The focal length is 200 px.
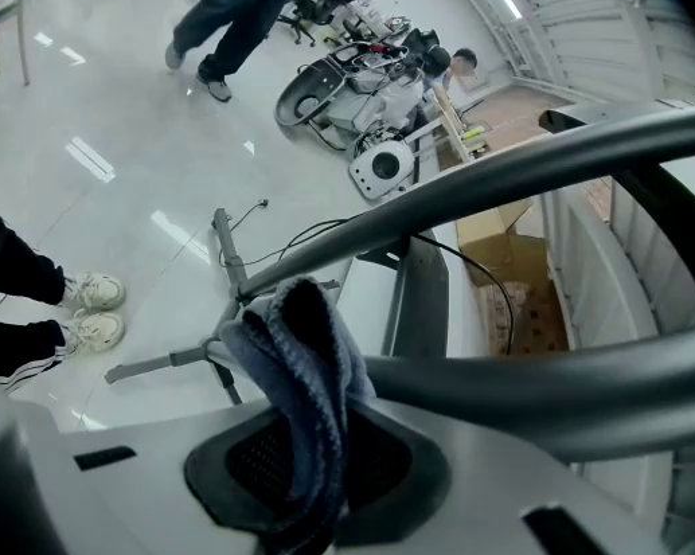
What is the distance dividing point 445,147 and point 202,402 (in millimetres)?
3541

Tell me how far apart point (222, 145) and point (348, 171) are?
88.1cm

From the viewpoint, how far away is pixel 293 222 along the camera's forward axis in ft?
3.044

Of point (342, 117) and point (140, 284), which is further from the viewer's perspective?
point (342, 117)

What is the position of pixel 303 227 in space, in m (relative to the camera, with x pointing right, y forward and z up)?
(-0.212, 0.961, 0.245)

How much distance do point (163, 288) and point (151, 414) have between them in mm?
386

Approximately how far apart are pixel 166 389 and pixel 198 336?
0.621ft

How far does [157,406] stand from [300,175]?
118.4 cm

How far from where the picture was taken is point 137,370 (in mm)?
350

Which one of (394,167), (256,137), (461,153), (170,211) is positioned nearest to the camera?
(170,211)

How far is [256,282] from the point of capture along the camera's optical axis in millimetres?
489

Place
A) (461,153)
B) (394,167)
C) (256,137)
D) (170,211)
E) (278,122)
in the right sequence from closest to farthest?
(170,211), (256,137), (278,122), (394,167), (461,153)

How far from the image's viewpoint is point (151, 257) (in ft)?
1.520

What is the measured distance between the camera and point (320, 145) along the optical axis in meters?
1.238

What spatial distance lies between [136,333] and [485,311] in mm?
1385

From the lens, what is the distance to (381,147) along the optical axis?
48.03 inches

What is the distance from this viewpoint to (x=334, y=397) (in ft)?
0.244

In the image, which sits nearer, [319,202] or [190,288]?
[190,288]

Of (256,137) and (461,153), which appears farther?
(461,153)

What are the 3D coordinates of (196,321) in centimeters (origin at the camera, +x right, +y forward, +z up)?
(-47.5, 52.7, -13.5)

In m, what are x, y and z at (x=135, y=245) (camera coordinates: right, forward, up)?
(-0.648, 0.431, 0.118)

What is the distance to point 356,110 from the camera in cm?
108.4

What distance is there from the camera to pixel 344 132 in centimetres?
131.8
